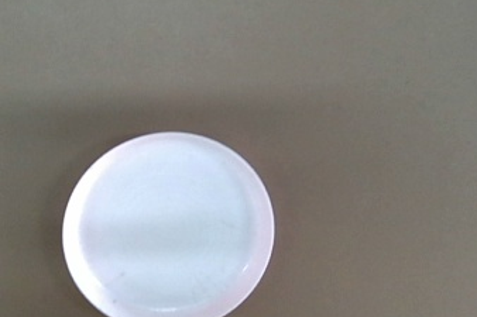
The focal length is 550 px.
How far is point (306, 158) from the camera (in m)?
0.480
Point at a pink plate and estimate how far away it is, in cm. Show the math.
Location: (168, 233)
Opposite edges: (62, 233), (274, 233)
Size in pixels = 274 − 62 = 212 px
Real size ≈ 18.5 cm
Distance = focal length × real size / size in pixels = 550 × 18.5 / 212 = 48.0 cm
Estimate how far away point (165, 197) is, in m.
0.479
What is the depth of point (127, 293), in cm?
50.7
